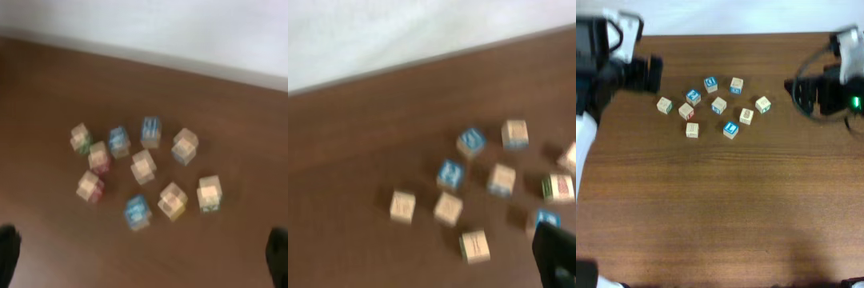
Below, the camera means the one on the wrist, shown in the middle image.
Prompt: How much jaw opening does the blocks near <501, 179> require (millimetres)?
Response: 35

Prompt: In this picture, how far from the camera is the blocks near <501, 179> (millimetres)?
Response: 377

